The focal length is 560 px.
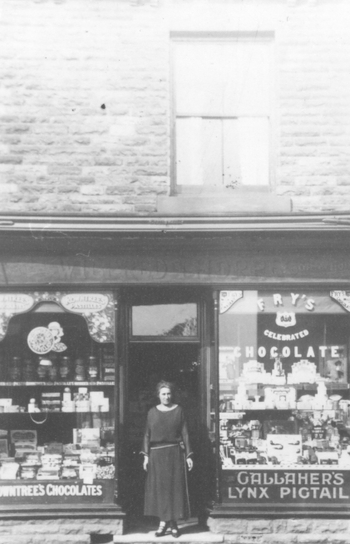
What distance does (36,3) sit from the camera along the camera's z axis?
22.7 ft

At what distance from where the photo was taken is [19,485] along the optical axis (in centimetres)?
670

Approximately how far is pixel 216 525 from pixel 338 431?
6.13 feet

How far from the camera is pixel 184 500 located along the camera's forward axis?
658cm

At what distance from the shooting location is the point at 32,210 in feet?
22.3

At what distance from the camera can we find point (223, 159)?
281 inches

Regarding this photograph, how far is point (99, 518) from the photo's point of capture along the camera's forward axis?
6563mm

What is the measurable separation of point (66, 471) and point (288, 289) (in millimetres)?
3503

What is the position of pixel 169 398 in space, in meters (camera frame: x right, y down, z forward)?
(-0.07, 1.51, 6.75)

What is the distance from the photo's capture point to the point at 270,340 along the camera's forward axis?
23.2 ft

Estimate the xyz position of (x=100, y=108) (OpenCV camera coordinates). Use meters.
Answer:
(-0.91, -1.99, 6.87)

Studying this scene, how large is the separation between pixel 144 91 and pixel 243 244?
224cm

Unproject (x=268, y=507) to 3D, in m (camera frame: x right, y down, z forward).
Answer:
(1.11, 2.78, 6.64)

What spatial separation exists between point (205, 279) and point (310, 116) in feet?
7.84

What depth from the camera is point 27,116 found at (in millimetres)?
6843

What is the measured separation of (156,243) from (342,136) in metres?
2.64

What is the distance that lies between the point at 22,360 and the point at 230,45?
4725 millimetres

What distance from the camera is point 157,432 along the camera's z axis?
6.71 m
